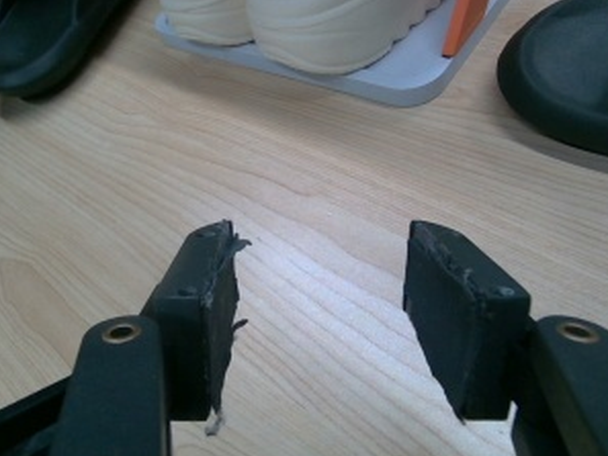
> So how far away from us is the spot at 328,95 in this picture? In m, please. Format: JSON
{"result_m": 0.269}
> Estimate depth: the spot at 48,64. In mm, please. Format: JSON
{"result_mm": 334}
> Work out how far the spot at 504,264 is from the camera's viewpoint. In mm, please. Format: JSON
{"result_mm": 186}
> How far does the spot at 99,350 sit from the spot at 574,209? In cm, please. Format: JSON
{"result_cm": 19.4}
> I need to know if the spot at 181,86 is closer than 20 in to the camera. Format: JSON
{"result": true}
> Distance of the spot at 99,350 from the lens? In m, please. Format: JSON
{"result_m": 0.064}
